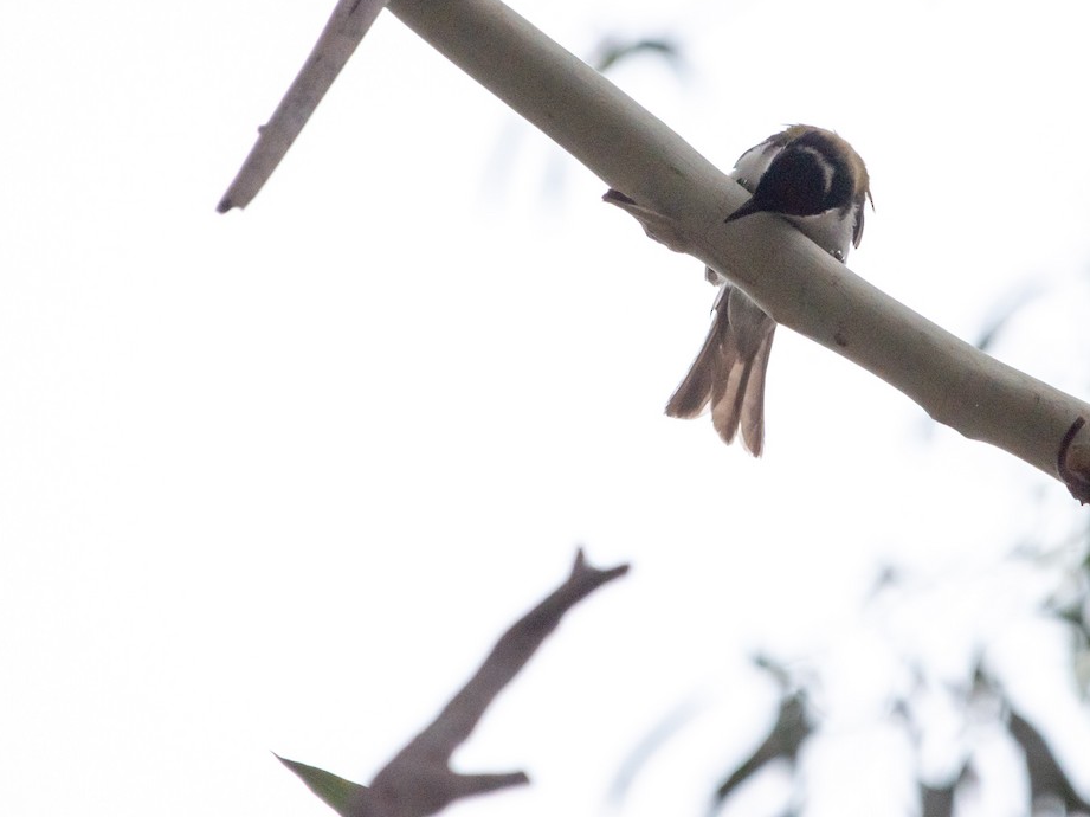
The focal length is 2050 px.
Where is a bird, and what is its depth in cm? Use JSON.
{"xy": [737, 323], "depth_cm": 66.7}
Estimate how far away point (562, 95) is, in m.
0.44
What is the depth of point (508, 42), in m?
0.43
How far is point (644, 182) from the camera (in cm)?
44.3
